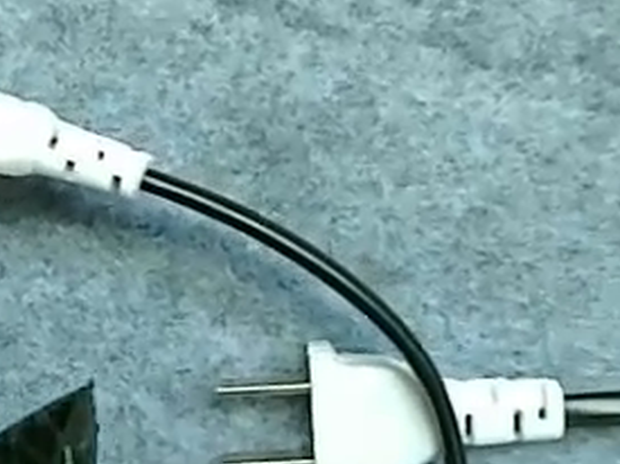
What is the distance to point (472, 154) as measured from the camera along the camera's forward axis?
6.49 inches

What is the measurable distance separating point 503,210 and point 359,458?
0.045m

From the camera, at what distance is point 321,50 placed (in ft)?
0.534

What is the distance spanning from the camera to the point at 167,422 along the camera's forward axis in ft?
0.562

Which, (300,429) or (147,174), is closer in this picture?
(147,174)

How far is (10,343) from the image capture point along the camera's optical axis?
0.556ft

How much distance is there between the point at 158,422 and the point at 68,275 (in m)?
0.030

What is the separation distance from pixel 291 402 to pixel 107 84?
0.200 feet

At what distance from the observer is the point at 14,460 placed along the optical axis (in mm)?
111

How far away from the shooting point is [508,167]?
0.165 m

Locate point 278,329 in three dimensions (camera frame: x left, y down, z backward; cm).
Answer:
(0.5, 1.6, -16.9)

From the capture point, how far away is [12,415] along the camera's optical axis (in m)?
0.171

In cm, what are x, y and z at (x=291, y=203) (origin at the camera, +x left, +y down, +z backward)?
(0.3, -0.5, -16.6)

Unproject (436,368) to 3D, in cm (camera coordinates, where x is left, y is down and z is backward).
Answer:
(-1.9, 2.0, -15.5)

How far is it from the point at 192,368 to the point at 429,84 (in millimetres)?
60

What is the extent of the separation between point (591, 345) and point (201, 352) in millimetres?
62

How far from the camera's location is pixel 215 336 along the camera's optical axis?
16.9 centimetres

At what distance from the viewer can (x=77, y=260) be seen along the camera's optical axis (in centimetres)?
16.8
